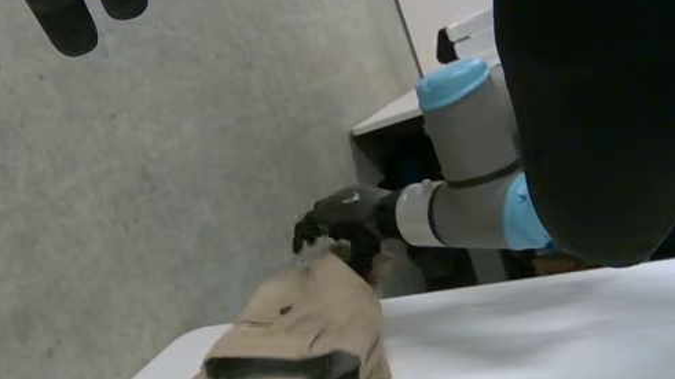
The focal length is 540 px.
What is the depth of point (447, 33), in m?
1.862
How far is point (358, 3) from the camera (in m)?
2.136
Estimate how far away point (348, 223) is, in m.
0.585
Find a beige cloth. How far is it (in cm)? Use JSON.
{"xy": [301, 357], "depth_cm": 51.1}
